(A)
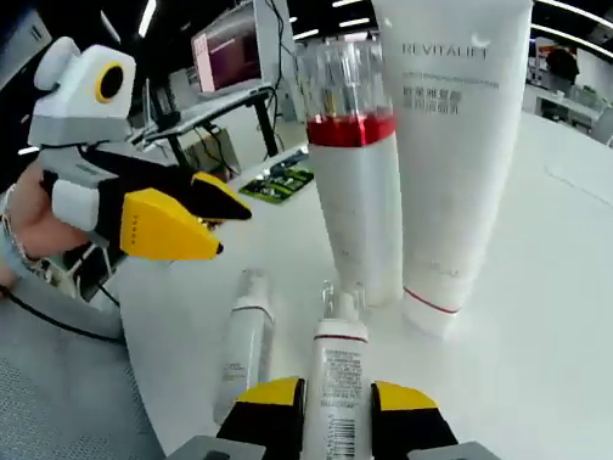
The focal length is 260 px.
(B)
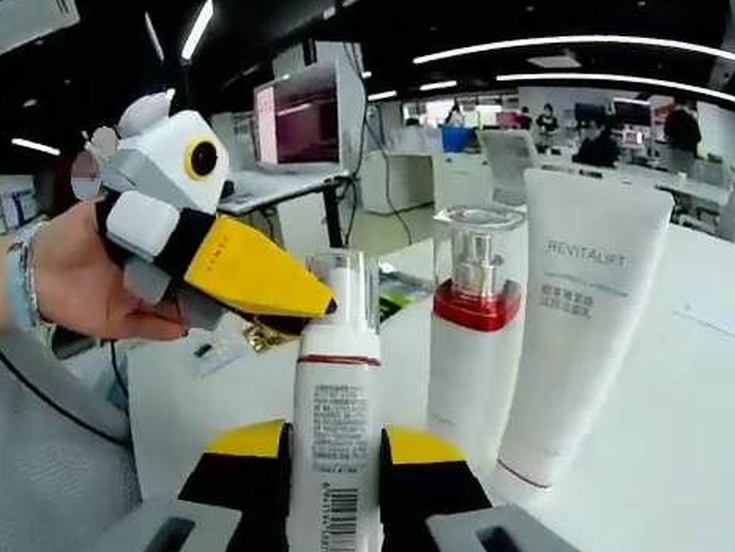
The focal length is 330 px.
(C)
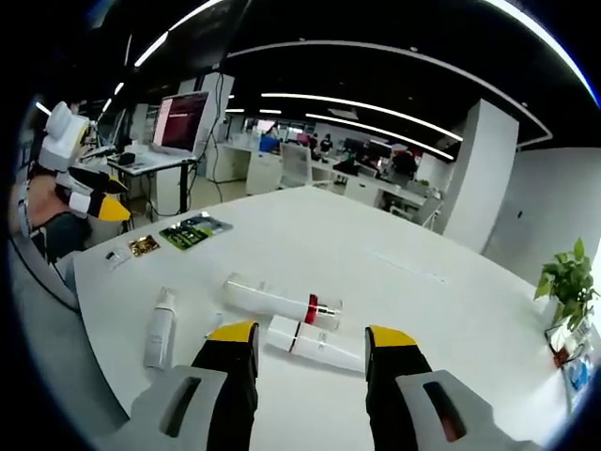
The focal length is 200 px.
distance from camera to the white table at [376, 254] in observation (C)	20.9 in
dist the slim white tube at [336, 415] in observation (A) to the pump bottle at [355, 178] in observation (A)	4.1 in
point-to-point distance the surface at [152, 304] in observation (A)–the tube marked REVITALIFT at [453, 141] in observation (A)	11.9 in
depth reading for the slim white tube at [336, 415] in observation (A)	3.1 in
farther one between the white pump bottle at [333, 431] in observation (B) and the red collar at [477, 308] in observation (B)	the red collar
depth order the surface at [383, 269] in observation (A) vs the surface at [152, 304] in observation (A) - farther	the surface at [152, 304] in observation (A)
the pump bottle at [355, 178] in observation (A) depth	4.6 in
